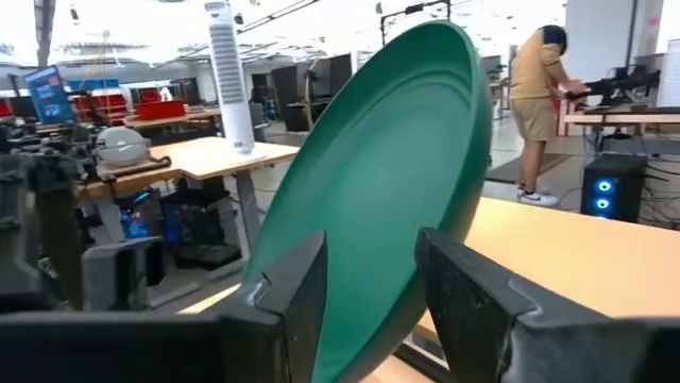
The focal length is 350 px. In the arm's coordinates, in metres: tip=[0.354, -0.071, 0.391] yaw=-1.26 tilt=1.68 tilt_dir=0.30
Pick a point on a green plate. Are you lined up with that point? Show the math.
Green plate: pixel (384, 179)
Where the gripper would land if lowered straight down: (383, 323)
Offset right in the picture ≈ 0.014 m
Offset up in the picture ≈ 0.099 m
Picture right, in the arm's axes = (cos(yaw), sin(yaw)) = (cos(-1.26), sin(-1.26)) = (0.306, -0.952)
Picture up, in the arm's axes = (-sin(yaw), cos(yaw)) = (0.952, 0.306)
Move = offset right × picture right + offset up × picture up = 0.014 × (0.306, -0.952) + 0.099 × (0.952, 0.306) = (0.099, 0.017) m
New position = tip + move = (0.354, -0.071) + (0.099, 0.017) = (0.453, -0.054) m
Distance to move = √(0.099² + 0.017²) = 0.100 m
Lined up (within 0.02 m)? 0.100 ≥ 0.02, so no
